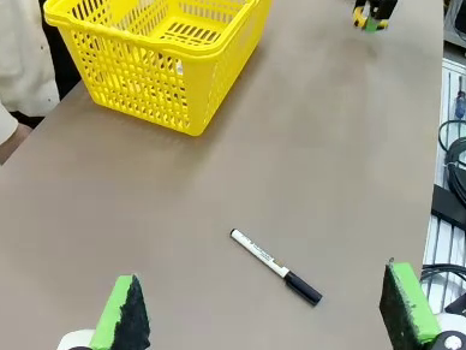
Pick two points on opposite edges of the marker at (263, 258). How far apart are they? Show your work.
Actual size ≈ 13.7 cm
Edge pixels: (230, 232), (318, 301)
Size in pixels = √((318 − 230)² + (301 − 232)²) = 112 px
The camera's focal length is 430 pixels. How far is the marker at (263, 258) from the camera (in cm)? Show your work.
Distance from the camera = focal length × actual size ÷ size in pixels = 430 × 13.7 ÷ 112 = 52.6 cm
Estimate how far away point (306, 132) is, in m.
0.663
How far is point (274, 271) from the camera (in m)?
0.508
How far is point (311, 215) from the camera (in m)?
0.565
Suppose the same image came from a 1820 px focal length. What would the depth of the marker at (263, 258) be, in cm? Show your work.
Distance from the camera = focal length × actual size ÷ size in pixels = 1820 × 13.7 ÷ 112 = 222.6 cm
